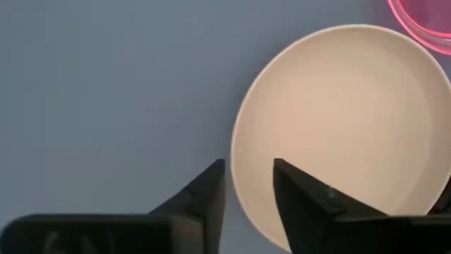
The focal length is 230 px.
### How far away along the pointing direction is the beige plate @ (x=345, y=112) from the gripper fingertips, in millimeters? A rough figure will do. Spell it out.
seventy-two millimetres

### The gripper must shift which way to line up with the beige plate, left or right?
right

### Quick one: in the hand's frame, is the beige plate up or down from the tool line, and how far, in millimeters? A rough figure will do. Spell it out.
six millimetres up

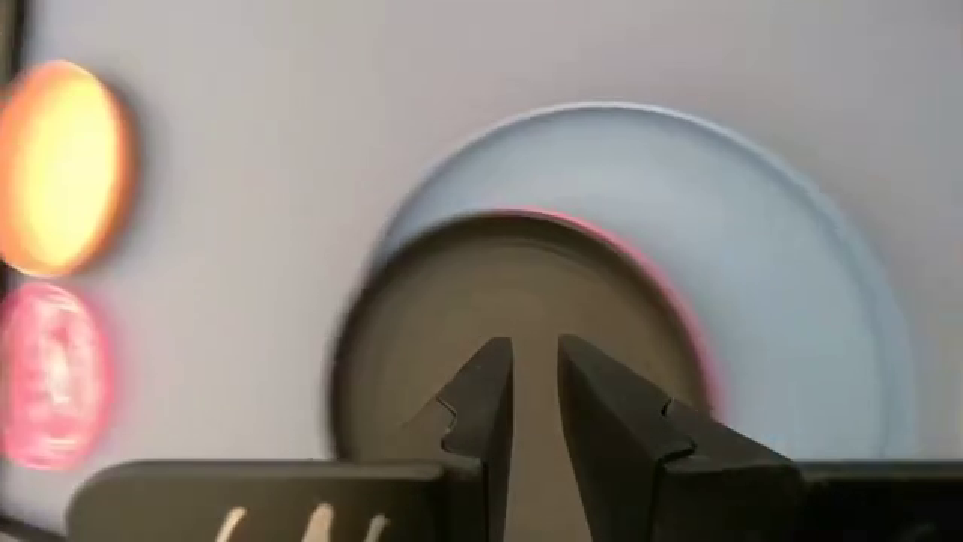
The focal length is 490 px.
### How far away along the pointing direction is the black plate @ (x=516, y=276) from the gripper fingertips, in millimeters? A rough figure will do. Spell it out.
one hundred thirty-one millimetres

